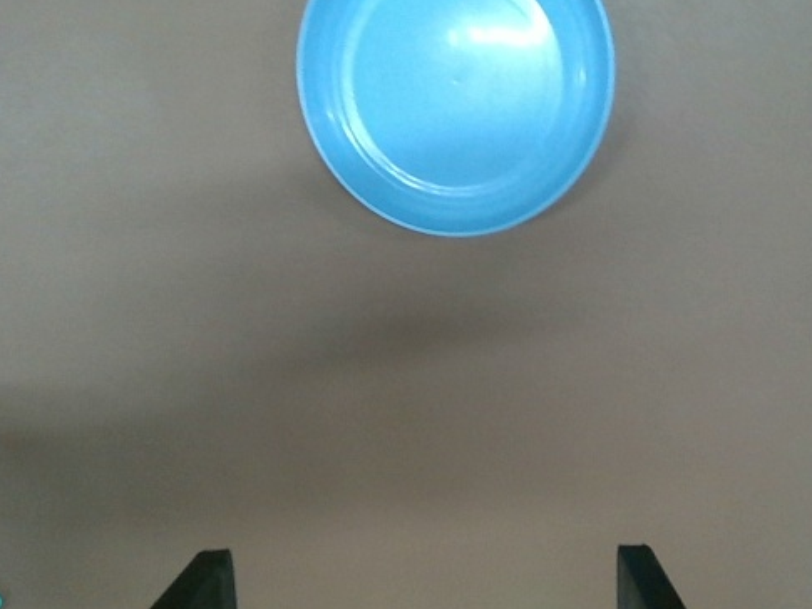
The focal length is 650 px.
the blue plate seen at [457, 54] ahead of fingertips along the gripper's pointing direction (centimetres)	27.4
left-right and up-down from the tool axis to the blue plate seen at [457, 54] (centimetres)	right by 0.5 / up by 20.0
